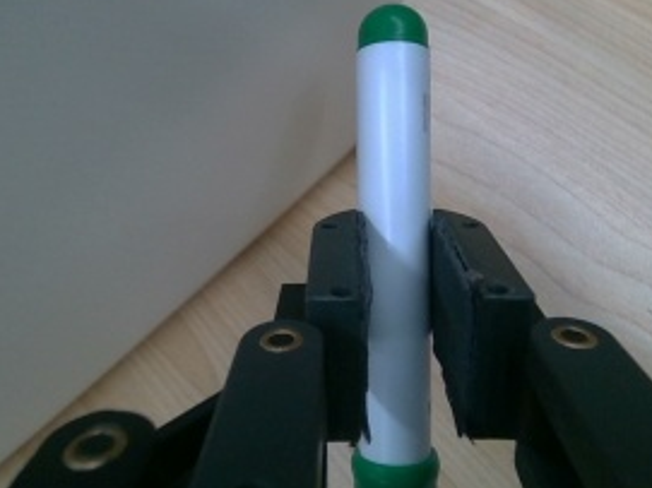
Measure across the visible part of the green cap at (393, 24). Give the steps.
Physical size ≈ 1.2 cm
Edge pixels: (361, 26), (423, 24)
Size in pixels = √((423 − 361)² + (26 − 24)²) = 62 px
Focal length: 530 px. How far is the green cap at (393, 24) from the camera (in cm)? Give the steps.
Depth = focal length × physical size ÷ size in pixels = 530 × 1.2 ÷ 62 = 10.3 cm
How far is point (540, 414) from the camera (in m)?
0.071
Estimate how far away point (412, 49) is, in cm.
9.8
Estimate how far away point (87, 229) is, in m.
0.115
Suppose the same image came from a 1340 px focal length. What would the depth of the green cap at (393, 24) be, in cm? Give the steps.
Depth = focal length × physical size ÷ size in pixels = 1340 × 1.2 ÷ 62 = 25.9 cm
